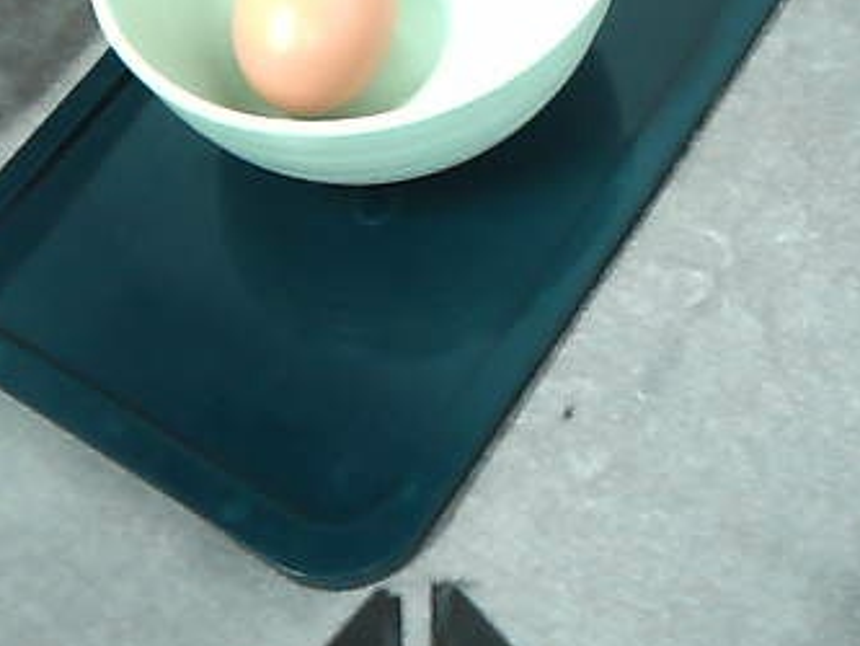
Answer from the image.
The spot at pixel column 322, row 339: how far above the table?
It's 0 mm up.

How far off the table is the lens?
The camera is at 263 mm.

